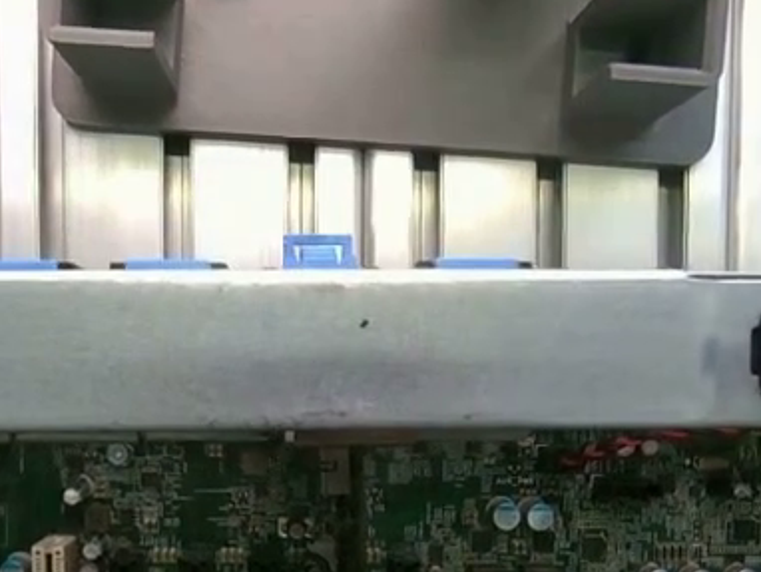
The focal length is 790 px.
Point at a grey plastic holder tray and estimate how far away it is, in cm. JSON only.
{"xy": [520, 34], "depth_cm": 24.5}
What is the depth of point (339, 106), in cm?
24.7
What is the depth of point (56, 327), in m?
0.082
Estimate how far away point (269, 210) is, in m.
0.251
